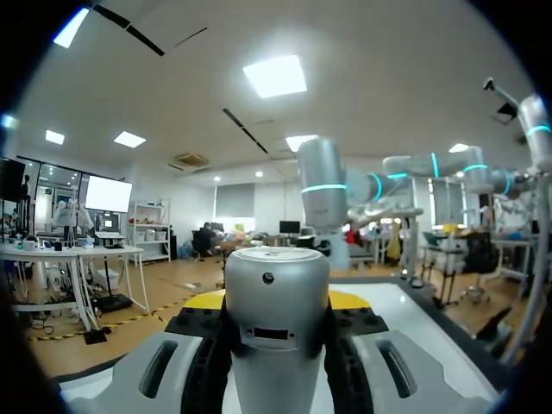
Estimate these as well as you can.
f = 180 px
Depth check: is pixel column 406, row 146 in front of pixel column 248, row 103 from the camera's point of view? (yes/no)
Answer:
no
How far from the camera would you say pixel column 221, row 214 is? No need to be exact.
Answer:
approx. 5.5 metres
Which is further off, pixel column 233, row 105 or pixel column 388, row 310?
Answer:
pixel column 233, row 105
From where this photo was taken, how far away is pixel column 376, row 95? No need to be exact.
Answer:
approx. 1.8 metres
